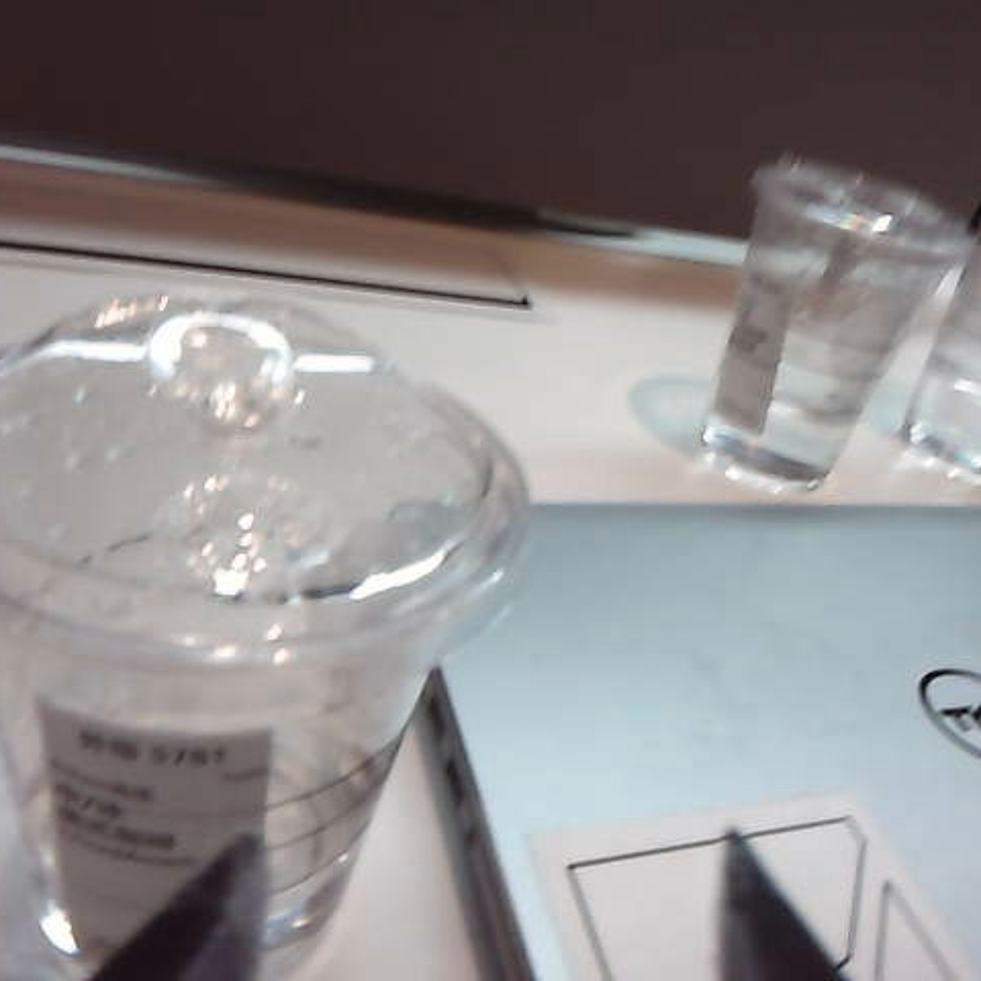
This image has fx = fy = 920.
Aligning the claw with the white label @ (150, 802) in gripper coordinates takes 5.2 centimeters to the left and 2.3 centimeters down.
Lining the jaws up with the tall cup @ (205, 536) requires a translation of 4.3 centimeters to the left and 1.1 centimeters up.
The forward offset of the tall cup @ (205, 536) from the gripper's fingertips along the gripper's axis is 4.5 centimeters.
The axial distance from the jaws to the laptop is 15.6 centimeters.
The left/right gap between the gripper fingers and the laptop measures 12.1 centimeters to the right.
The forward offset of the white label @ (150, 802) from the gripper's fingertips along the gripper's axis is 3.0 centimeters.
